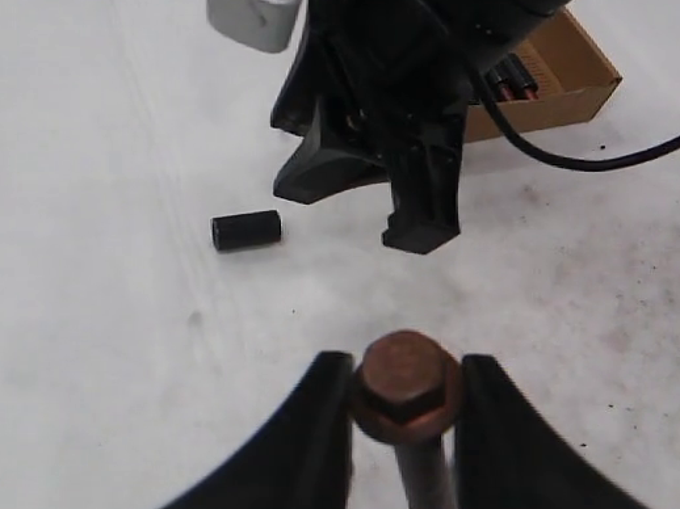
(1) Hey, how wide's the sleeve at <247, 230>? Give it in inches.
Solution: 0.7
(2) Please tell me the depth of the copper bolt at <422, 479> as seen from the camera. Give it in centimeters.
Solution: 12.5
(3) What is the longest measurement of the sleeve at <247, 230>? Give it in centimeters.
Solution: 3.6
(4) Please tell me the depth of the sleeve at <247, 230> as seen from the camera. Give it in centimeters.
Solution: 33.9
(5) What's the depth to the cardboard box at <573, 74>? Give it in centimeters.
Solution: 49.1
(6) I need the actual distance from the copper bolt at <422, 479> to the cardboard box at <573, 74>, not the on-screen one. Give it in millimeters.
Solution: 421
